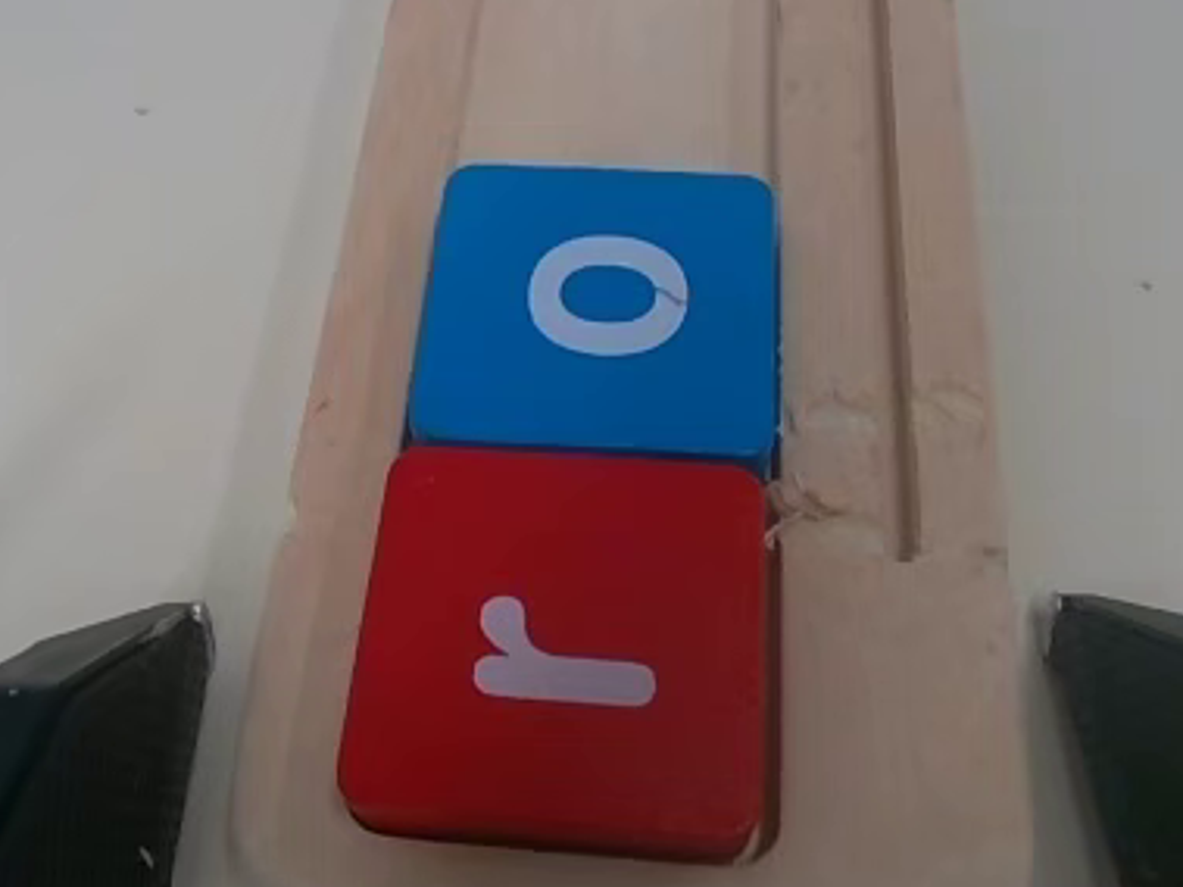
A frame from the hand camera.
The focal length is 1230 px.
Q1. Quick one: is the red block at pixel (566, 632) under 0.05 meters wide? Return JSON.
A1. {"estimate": true}

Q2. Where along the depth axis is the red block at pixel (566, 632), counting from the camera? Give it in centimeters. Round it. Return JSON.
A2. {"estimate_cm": 9}

